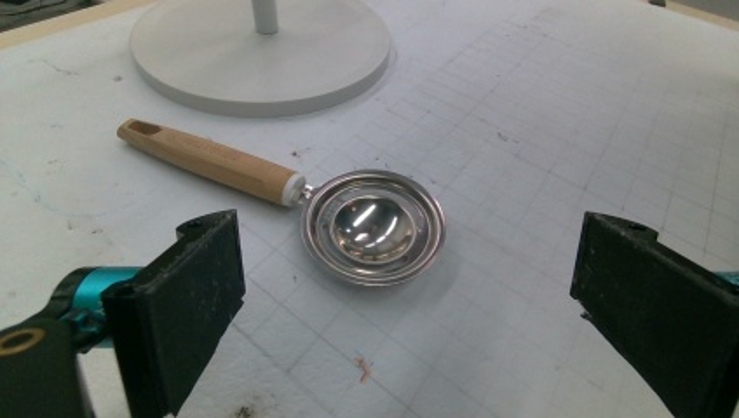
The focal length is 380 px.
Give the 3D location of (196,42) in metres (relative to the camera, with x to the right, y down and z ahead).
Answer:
(-0.137, -0.131, 0.297)

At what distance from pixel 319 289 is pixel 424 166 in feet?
0.354

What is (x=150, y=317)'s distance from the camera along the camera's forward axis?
0.060 metres

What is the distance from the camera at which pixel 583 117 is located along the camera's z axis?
0.970ft

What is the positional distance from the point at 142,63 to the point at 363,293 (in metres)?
0.236

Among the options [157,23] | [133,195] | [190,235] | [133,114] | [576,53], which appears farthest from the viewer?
[576,53]

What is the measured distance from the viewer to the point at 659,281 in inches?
2.84

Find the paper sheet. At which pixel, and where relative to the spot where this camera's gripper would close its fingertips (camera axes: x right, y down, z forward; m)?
(541, 131), offset (0.117, -0.065, 0.165)

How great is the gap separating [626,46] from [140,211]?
458mm

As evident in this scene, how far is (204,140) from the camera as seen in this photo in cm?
21.8

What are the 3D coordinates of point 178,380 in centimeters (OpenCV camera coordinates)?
(-3.5, 3.1, 6.8)

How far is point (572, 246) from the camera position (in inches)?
8.40

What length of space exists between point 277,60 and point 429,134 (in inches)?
5.16

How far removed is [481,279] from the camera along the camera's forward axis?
0.194 meters

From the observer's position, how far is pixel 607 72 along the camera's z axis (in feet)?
1.132

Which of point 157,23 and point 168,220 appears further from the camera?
point 157,23

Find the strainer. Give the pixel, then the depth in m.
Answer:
(373, 229), 0.194 m

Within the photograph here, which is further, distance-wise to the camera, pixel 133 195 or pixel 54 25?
pixel 54 25

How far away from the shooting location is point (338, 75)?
28.4 cm
